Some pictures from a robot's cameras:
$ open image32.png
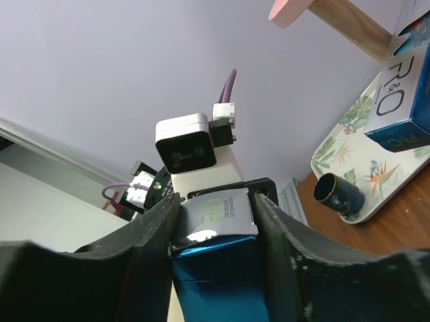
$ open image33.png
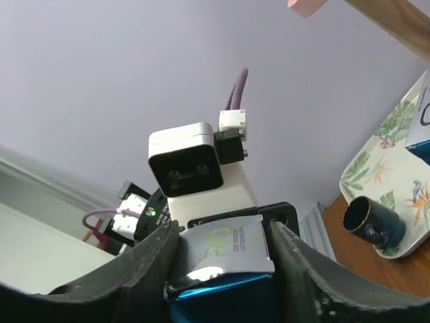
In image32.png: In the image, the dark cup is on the right.
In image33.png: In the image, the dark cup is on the right.
